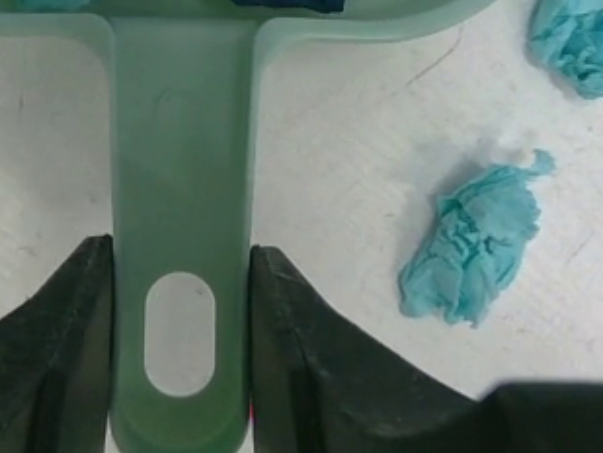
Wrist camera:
**Estimate how far from the lens the green dustpan at pixel column 178, row 120 is. [mm] Just the number.**
133

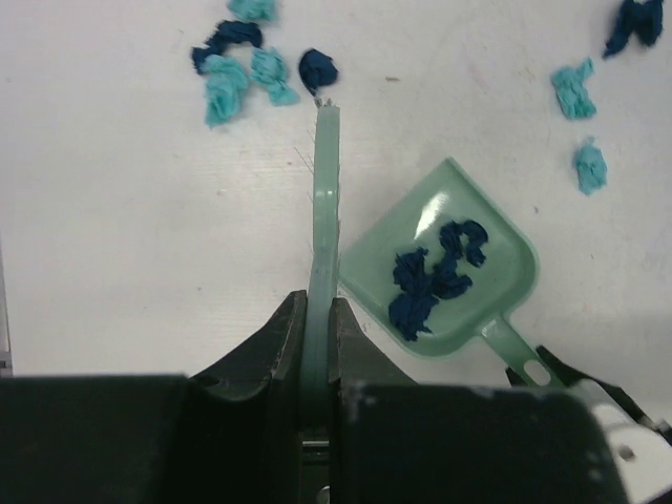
**Estimate how far from the lens the point at column 30, row 166 is. [mm] Just the number.**
400

